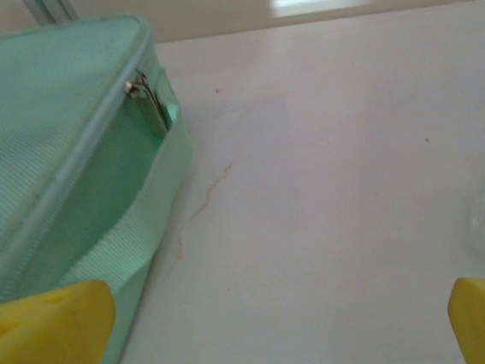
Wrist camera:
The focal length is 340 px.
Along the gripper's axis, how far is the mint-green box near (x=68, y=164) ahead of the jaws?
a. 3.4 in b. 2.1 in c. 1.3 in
b. 2.1 in

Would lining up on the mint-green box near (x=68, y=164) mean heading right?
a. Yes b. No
b. No

